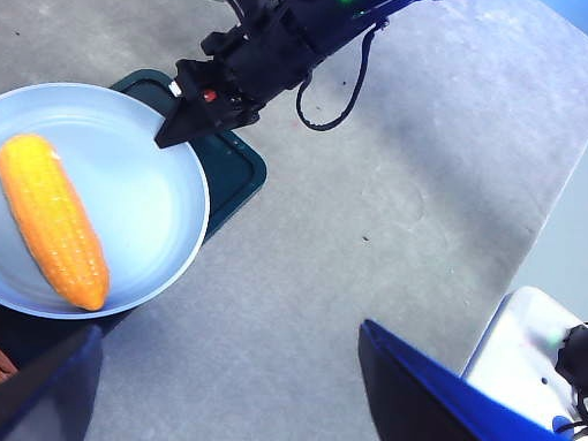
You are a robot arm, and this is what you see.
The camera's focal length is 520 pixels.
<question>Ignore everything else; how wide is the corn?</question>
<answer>around 0.048m</answer>
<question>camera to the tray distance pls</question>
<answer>around 0.490m</answer>
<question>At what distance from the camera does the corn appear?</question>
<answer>around 0.376m</answer>
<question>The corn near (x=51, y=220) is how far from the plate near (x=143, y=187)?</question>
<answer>around 0.096m</answer>
